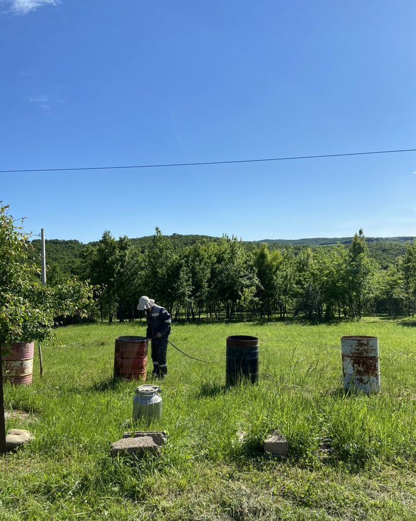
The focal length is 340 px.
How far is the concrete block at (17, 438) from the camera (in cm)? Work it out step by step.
Edge pixels: (5, 438), (33, 438)
Real size ≈ 31.8 cm
Apparent size = 33 - 5 = 28 px
Depth = focal length · real size / apparent size = 340 · 31.8 / 28 = 386.1 cm
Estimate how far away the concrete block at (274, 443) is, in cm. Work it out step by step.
Edge pixels: (263, 445), (288, 445)
Real size ≈ 26.5 cm
Apparent size = 288 - 263 = 25 px
Depth = focal length · real size / apparent size = 340 · 26.5 / 25 = 360.4 cm
